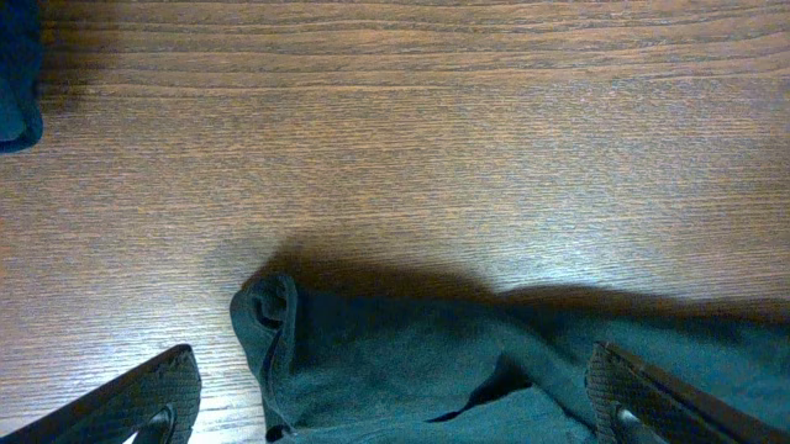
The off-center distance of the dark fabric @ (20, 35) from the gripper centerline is thirteen centimetres to the left.
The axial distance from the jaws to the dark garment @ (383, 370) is six centimetres.
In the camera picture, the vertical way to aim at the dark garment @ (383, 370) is down.
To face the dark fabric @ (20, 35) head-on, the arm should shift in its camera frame up.
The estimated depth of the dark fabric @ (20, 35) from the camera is fourteen centimetres.
